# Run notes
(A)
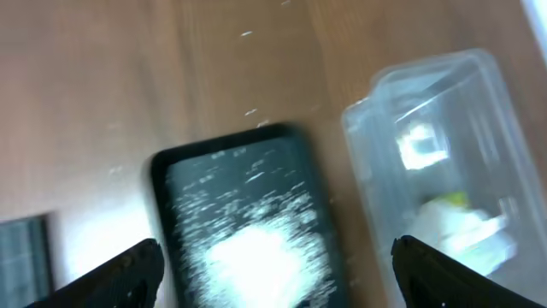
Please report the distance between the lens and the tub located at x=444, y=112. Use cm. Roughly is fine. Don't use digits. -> thirty-six centimetres
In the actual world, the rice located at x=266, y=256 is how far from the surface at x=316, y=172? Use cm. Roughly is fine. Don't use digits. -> twelve centimetres
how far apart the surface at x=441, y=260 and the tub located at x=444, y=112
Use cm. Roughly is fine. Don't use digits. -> thirty-five centimetres
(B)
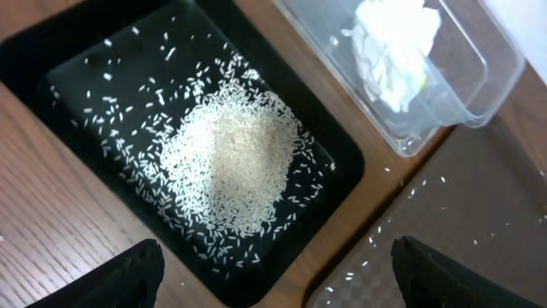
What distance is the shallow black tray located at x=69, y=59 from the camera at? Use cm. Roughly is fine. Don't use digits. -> twenty-four centimetres
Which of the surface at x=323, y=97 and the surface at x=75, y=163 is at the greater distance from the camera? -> the surface at x=323, y=97
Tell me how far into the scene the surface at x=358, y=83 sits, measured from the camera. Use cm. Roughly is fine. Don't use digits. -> thirty-three centimetres
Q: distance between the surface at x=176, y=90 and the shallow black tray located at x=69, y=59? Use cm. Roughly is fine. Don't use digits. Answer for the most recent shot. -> nine centimetres
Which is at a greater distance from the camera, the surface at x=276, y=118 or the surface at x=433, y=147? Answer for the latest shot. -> the surface at x=433, y=147
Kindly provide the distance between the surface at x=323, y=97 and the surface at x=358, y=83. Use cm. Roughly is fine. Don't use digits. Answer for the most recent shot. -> five centimetres
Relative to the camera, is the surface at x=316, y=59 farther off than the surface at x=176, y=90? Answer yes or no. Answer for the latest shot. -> yes
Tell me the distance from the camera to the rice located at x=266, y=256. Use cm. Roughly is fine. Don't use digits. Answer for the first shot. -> thirty-four centimetres
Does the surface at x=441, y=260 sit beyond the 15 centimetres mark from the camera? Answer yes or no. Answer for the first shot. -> no
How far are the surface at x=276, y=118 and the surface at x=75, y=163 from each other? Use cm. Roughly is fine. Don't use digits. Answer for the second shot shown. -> nineteen centimetres
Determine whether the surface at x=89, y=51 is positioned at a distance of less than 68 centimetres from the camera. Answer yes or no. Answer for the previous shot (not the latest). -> yes
